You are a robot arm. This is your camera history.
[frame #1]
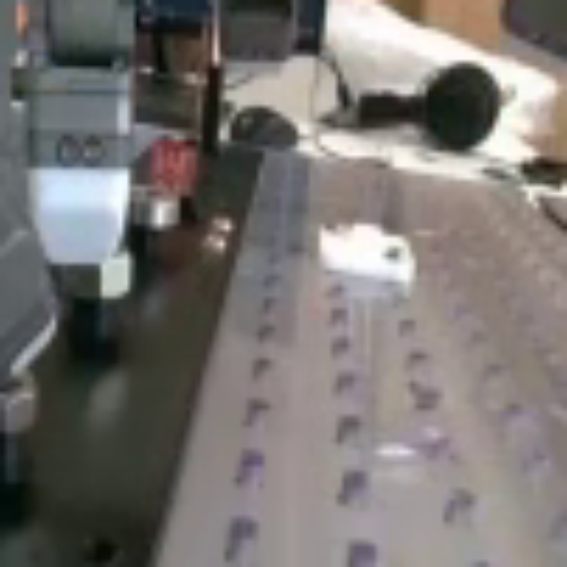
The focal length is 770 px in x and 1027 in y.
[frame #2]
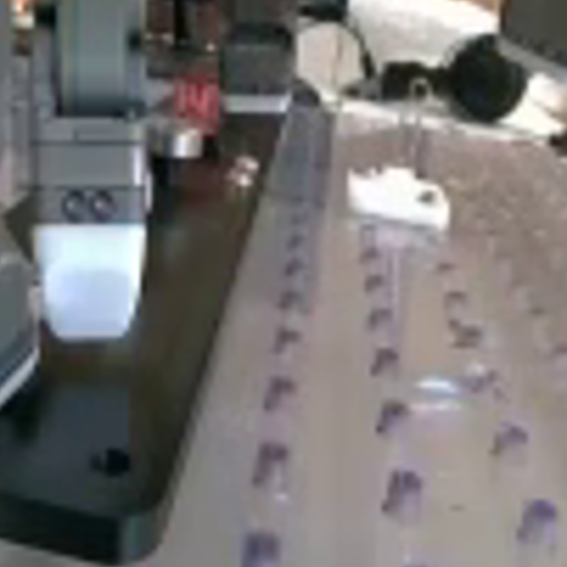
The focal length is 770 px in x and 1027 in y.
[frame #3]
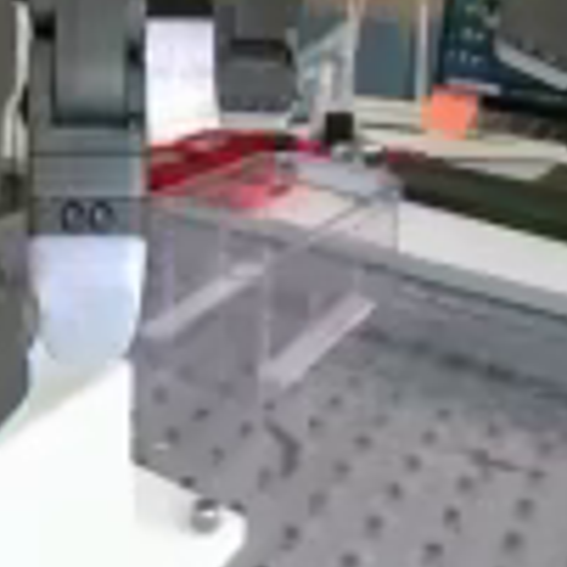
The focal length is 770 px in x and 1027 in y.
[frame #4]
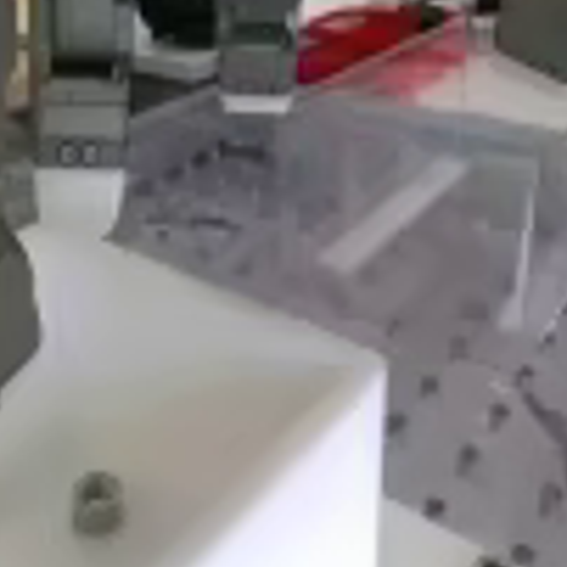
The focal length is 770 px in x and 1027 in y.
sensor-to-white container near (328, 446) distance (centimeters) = 14.5
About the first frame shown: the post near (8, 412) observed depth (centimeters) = 14.4
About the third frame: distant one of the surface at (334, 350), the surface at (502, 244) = surface at (502, 244)
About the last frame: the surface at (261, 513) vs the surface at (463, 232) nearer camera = surface at (261, 513)
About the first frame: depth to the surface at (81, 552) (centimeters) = 13.7
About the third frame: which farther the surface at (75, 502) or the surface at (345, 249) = surface at (345, 249)
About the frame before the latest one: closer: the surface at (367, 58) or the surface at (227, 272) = surface at (227, 272)
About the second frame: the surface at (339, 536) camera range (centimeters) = 13.1
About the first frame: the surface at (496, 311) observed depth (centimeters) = 31.2
